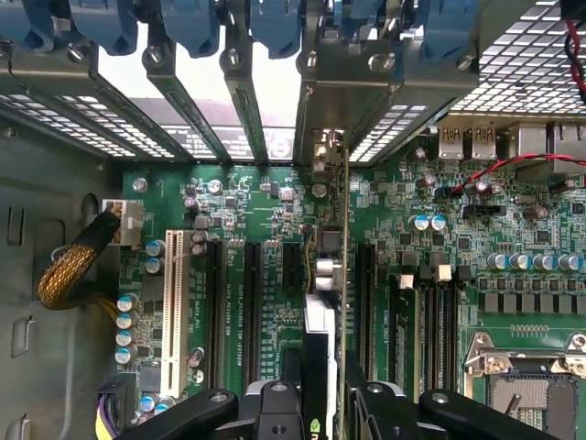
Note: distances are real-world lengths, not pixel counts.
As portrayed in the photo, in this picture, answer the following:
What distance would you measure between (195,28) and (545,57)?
0.113 metres

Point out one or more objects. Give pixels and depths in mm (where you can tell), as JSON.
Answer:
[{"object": "gpu", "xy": [328, 274]}, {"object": "motherboard", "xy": [513, 211], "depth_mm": 204}]

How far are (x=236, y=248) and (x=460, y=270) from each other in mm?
118

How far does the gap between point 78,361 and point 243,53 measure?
164 millimetres

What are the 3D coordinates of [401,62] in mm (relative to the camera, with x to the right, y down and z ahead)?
(29, -43, 95)

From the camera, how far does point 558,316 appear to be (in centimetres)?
20.1

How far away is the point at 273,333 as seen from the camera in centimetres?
19.8

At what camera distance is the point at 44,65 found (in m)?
0.092

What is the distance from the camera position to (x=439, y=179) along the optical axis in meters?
0.203

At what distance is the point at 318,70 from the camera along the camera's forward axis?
94 mm

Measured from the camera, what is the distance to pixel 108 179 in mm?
195

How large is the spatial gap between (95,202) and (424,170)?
0.179 m

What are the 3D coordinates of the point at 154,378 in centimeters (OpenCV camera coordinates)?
(-7.4, 8.2, 19.1)

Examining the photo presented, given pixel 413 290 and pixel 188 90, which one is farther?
pixel 413 290

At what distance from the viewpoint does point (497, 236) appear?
20.3 centimetres

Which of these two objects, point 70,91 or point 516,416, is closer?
point 70,91

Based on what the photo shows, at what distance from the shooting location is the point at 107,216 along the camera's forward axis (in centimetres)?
15.3
